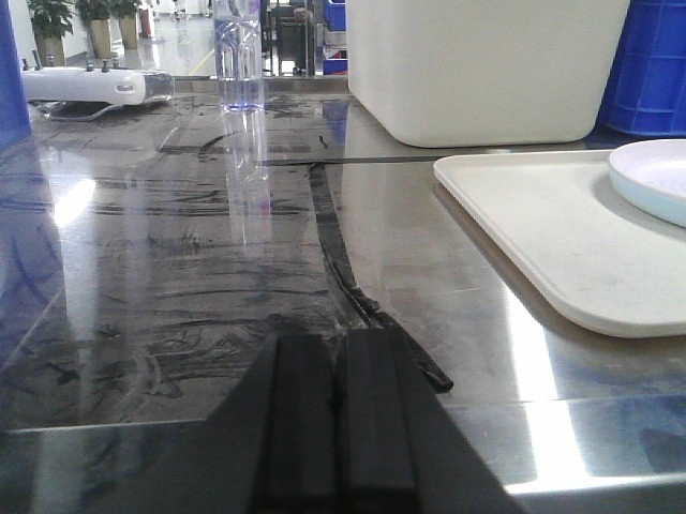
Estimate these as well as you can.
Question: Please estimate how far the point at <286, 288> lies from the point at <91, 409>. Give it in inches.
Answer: approx. 4.6 inches

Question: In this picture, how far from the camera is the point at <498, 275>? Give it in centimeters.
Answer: approx. 30.8 centimeters

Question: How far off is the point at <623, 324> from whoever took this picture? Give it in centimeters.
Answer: approx. 24.8 centimeters

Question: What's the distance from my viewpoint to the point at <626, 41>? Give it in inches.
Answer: approx. 22.3 inches

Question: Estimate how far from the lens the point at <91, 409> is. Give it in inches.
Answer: approx. 8.2 inches

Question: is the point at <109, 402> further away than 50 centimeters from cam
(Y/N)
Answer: N

